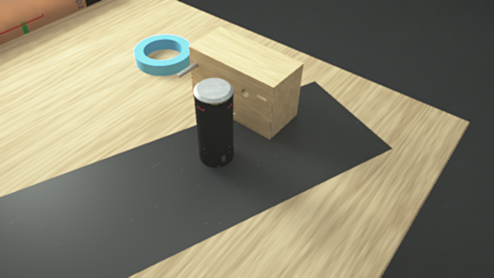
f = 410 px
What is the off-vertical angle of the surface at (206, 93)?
89°
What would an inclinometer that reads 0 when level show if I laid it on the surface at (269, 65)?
0°
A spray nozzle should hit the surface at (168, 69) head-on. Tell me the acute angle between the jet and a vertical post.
90°
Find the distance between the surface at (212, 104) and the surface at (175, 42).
35.3 cm
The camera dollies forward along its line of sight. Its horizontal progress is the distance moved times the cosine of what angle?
45°
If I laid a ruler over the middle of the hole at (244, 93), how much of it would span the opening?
1.4 cm
